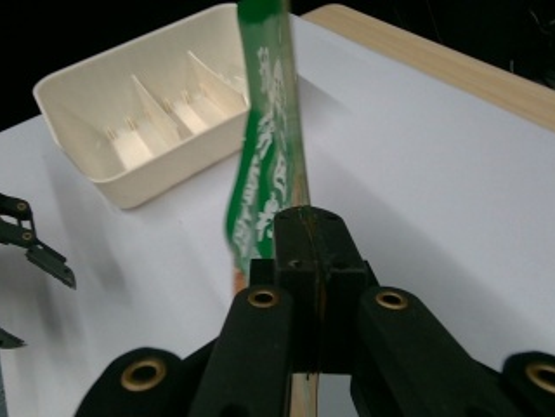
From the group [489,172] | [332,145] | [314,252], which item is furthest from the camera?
[332,145]

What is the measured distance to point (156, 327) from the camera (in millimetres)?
285

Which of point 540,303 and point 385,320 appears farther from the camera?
point 540,303

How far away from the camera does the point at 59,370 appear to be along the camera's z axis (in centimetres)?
27.2

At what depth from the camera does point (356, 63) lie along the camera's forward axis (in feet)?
1.580

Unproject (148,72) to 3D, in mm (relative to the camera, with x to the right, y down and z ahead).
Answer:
(-146, -154, 420)

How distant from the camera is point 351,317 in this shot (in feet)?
0.252

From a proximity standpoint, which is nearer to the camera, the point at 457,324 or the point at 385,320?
the point at 385,320

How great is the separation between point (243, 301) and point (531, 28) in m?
1.638

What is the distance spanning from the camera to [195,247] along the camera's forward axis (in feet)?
1.079

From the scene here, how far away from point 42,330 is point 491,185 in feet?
1.293

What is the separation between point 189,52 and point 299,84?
137 mm

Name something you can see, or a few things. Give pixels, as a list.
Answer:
- pouch (264,174)

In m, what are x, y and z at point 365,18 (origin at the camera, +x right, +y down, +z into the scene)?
(0.140, -0.304, 0.605)

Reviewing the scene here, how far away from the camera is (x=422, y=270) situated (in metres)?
0.286

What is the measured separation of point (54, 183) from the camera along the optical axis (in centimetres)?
40.8

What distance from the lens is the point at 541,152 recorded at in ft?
1.138

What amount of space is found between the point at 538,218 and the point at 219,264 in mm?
259
